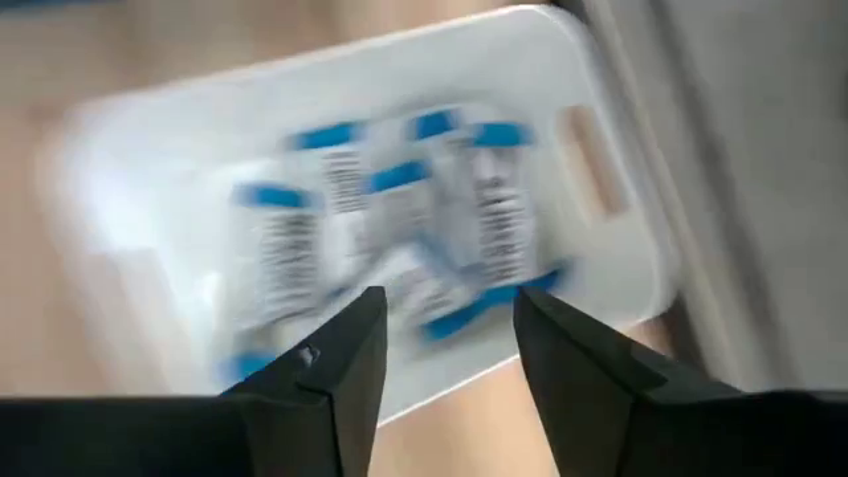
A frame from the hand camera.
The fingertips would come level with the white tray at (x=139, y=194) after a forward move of 0.095 m.
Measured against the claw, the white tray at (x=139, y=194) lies left.
